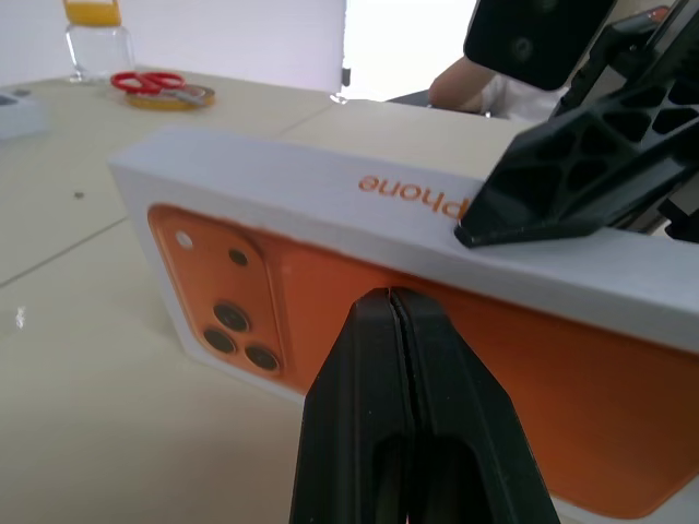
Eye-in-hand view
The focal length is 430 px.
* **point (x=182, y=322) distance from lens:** 7 inches.
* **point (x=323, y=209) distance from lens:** 4 inches.
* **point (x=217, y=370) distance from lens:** 7 inches.
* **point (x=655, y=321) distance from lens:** 3 inches.
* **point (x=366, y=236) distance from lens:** 4 inches.
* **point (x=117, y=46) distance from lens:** 23 inches.
